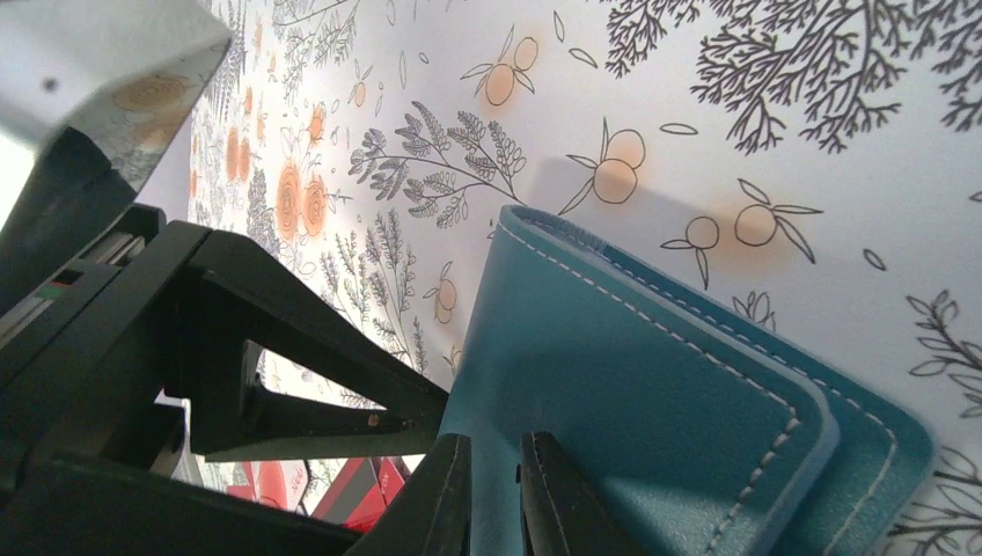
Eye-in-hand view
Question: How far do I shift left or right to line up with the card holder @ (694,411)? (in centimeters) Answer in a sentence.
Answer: The side-to-side move that centers the gripper on the card holder @ (694,411) is 2.8 cm to the right.

